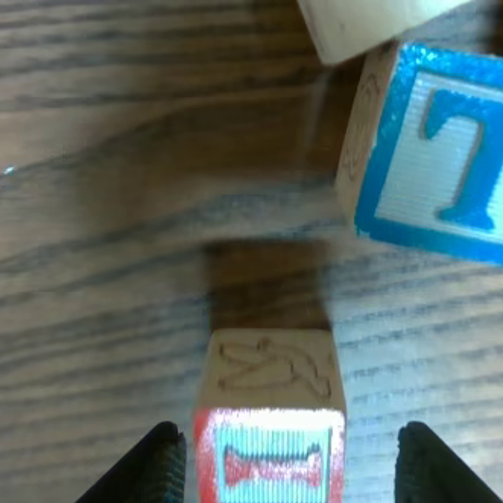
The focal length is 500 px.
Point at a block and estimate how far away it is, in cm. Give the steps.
Pixel: (269, 415)
Edge pixels: (195, 425), (344, 425)
Span in pixels = 344 − 195 = 149 px
True span ≈ 2.8 cm
Depth = focal length × true span / span in pixels = 500 × 2.8 / 149 = 9.4 cm
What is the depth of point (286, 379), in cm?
10.2
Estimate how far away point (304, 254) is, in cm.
11.2
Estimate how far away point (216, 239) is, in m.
0.111
